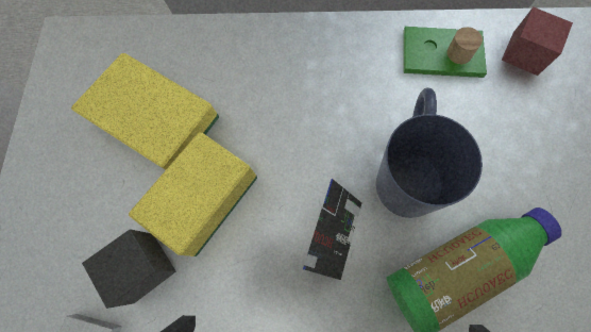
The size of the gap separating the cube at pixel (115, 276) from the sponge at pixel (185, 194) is 0.6 cm.
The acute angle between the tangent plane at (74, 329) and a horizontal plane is 0 deg.
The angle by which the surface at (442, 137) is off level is 88 deg.
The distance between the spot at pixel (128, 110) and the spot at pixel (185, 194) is 10.8 cm.
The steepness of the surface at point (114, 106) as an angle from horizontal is 0 deg.
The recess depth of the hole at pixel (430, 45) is 0.4 cm.
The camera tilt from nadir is 17 deg.
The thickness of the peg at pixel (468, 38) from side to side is 2.8 cm.
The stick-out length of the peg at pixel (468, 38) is 2.6 cm.
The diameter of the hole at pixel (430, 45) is 1.4 cm.
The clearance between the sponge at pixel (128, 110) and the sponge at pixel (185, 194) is 0.9 cm.
